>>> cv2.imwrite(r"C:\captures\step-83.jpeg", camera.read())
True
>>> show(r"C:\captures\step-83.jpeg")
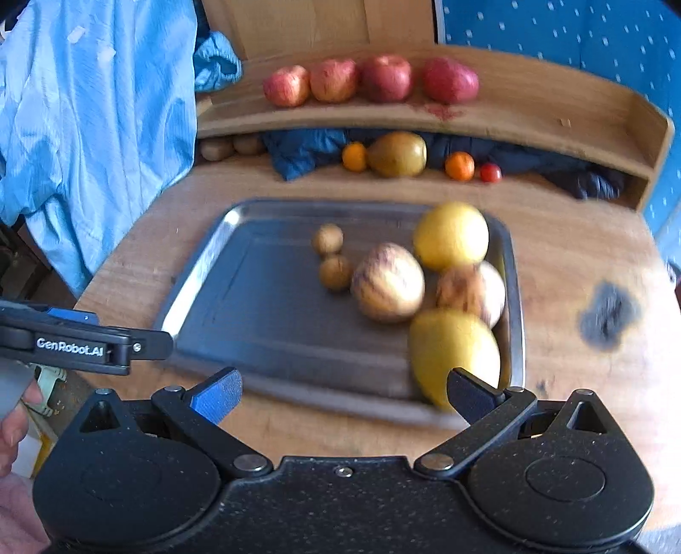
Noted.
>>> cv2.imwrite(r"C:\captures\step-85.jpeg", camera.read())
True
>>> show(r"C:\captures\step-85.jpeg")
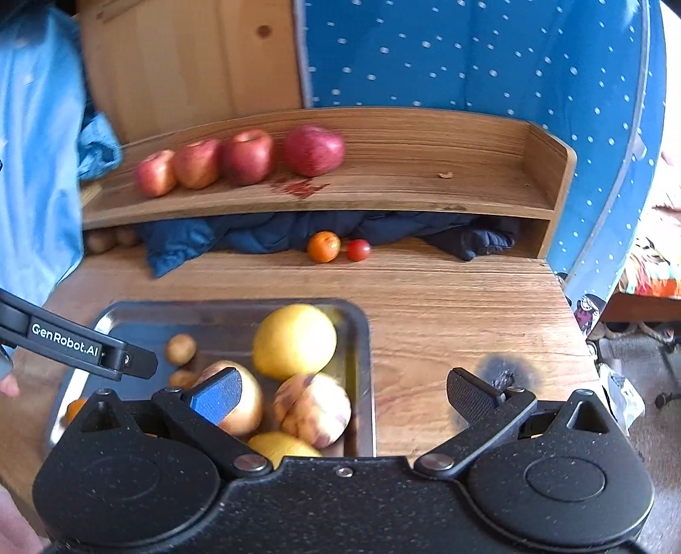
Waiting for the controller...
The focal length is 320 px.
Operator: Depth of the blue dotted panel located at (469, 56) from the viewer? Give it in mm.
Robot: About 272 millimeters.
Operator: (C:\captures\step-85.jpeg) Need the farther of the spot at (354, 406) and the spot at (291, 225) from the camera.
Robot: The spot at (291, 225) sits farther back.
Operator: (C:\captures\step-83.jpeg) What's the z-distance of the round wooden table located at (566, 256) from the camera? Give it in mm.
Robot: Depth: 253 millimeters.
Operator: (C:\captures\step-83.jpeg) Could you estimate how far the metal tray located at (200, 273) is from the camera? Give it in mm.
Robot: Approximately 299 millimeters.
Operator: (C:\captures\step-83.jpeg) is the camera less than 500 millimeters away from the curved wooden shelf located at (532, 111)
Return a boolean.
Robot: True
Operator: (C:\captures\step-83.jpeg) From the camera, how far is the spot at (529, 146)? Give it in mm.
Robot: The camera is 301 millimeters from the spot at (529, 146).
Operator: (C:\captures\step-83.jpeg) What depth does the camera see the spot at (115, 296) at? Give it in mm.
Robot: Roughly 310 millimeters.
